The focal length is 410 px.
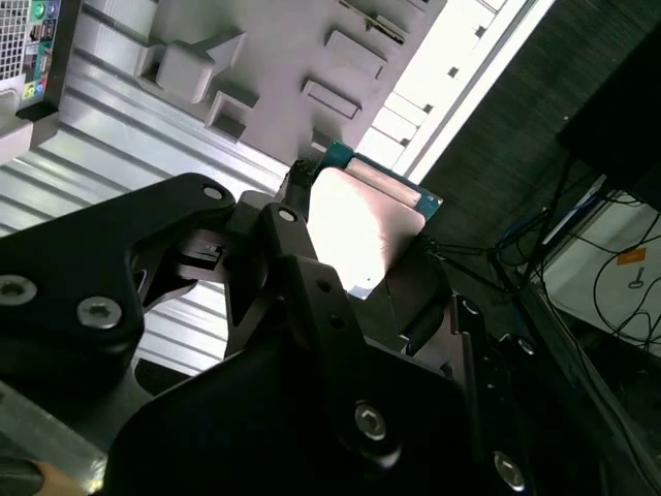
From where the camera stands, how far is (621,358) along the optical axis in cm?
162.3

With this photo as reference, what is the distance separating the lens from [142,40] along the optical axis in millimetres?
375

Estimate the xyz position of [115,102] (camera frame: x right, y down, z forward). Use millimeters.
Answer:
(-213, -143, 405)

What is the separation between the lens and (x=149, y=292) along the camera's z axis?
9.5 centimetres

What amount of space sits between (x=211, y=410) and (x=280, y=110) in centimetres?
37.7

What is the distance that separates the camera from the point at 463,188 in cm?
135.6

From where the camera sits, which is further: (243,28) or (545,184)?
(545,184)

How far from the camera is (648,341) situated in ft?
5.048

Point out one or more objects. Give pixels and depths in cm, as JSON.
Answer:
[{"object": "orange tag", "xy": [634, 257], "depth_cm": 132.8}]

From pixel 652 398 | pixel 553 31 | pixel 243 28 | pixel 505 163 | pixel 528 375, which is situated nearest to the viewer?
pixel 528 375

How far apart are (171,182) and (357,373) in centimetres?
6.4

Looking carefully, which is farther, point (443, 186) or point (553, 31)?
point (443, 186)

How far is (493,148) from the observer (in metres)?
1.281

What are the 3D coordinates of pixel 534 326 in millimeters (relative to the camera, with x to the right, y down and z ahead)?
(538, 209, 1065)

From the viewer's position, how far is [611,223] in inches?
49.69

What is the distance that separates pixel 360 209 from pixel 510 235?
4.392 feet

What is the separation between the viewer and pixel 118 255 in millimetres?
73

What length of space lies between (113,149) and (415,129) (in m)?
0.318
